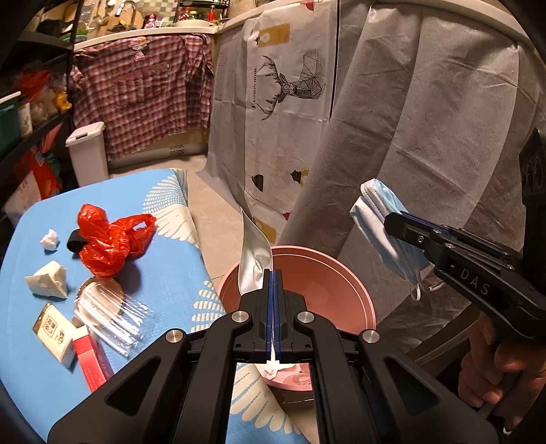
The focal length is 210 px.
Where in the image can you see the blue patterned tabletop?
(40, 359)

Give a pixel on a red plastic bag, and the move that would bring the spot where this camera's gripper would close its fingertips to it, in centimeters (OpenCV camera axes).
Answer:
(108, 239), offset (-18.7, -1.5, 5.3)

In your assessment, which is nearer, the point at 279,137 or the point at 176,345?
the point at 176,345

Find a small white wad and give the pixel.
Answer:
(48, 239)

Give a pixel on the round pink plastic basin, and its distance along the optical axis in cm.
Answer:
[327,274], 37.9 cm

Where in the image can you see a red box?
[90, 359]

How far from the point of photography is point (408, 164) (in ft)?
0.921

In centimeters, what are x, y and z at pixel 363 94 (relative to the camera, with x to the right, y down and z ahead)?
(15.4, -21.9, 28.7)

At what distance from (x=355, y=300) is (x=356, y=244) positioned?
12.6cm

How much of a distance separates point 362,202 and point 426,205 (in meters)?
0.193

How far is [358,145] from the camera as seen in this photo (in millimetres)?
334

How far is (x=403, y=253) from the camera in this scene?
145 mm

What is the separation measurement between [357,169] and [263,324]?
34.8 centimetres

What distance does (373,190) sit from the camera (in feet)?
0.521

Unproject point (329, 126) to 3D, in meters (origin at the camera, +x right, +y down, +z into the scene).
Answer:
(0.102, -0.175, 0.345)

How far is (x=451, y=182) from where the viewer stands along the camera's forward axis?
8.60 inches

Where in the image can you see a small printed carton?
(54, 328)

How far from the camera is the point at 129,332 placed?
0.568 ft

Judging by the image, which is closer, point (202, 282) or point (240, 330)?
point (240, 330)

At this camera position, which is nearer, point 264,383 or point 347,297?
point 264,383

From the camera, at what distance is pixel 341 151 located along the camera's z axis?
35.0 centimetres

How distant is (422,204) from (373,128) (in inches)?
5.99

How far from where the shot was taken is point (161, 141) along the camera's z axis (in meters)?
1.077
